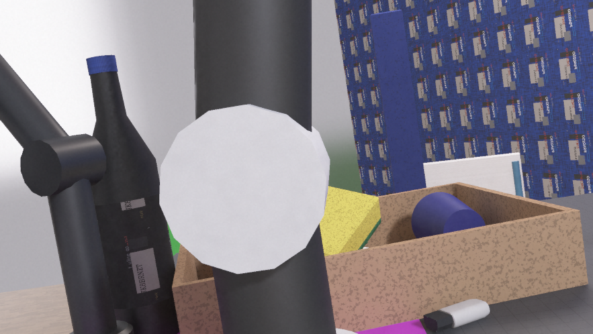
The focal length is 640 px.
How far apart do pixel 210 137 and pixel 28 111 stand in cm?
27.8

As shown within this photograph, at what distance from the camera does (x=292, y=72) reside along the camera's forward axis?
1.382ft

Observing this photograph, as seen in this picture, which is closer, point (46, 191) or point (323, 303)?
point (323, 303)

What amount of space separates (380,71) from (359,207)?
59.34 inches

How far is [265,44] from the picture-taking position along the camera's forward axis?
40.9 centimetres

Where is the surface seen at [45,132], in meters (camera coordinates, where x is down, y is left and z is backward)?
(-0.032, 0.231, -0.588)

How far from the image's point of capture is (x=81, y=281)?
1.932ft

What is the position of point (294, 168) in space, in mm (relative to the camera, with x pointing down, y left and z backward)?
(1, 1, -397)

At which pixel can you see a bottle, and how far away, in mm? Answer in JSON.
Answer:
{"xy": [130, 212], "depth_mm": 650}

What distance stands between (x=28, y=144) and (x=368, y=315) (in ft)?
1.151

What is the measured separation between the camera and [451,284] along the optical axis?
61.4cm

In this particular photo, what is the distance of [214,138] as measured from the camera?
15.71 inches

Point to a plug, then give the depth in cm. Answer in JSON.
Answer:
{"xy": [456, 315], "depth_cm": 57.2}

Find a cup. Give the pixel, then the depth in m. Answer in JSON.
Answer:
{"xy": [443, 215], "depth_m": 0.769}

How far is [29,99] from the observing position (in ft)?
1.976

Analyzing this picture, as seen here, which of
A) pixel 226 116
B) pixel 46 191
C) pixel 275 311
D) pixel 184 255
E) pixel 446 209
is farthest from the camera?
pixel 446 209

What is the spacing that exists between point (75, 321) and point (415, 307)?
0.321 m

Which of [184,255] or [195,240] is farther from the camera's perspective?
[184,255]

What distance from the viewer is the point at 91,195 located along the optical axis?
60.0 centimetres

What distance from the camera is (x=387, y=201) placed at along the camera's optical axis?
2.954ft
